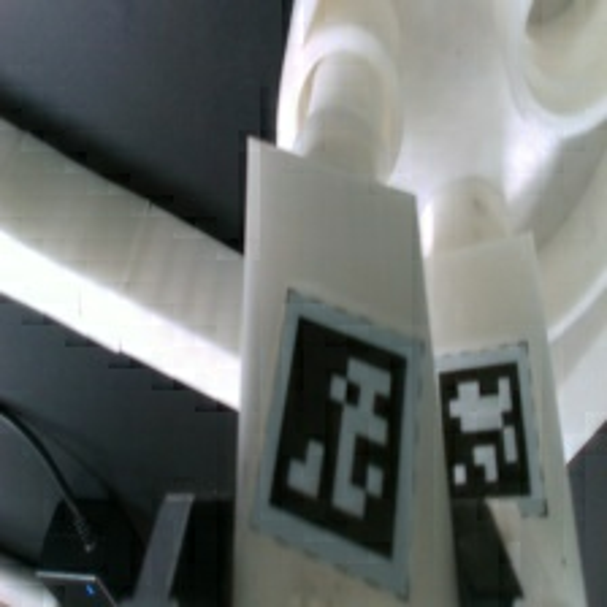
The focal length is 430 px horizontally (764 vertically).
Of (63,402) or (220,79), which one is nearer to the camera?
(220,79)

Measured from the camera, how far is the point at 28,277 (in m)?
0.16

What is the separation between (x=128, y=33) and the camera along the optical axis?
150mm

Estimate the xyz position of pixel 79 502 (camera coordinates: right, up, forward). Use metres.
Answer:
(-0.162, -0.082, 0.306)

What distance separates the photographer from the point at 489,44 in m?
0.12

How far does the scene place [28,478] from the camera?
301 millimetres

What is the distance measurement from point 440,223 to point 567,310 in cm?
4.1

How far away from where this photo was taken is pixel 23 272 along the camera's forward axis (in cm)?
15.9

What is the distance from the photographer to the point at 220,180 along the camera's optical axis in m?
0.17

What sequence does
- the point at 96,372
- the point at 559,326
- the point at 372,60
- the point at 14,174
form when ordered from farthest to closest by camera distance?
the point at 96,372, the point at 14,174, the point at 559,326, the point at 372,60

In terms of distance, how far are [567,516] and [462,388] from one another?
1.13 inches

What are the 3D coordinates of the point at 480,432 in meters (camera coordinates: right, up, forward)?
(0.044, -0.019, 0.109)

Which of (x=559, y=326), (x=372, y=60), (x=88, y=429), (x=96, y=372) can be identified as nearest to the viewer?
(x=372, y=60)

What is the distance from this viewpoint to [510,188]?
143 mm

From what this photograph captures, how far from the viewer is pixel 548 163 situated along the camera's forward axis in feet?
0.45

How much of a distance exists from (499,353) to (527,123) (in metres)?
0.05

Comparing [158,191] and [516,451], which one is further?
[158,191]

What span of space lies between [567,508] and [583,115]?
56 mm

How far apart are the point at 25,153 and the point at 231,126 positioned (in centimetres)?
8.3

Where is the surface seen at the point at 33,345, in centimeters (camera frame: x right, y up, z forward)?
(-14.9, -1.4, 23.4)

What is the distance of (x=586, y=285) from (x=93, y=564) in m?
0.28

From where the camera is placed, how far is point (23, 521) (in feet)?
1.09
